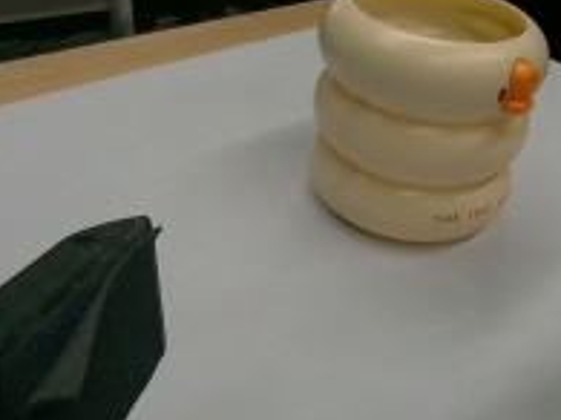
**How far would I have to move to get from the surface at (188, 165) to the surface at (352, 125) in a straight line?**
10.9 centimetres.

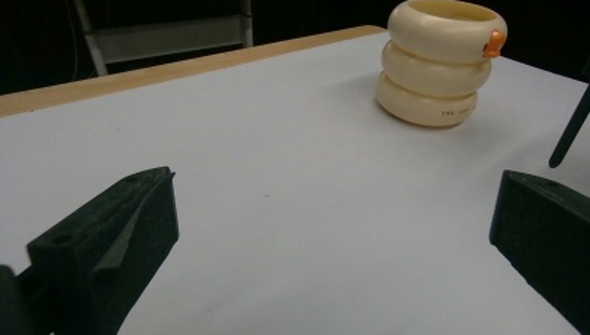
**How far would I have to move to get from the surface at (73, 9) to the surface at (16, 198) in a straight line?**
146.5 centimetres.

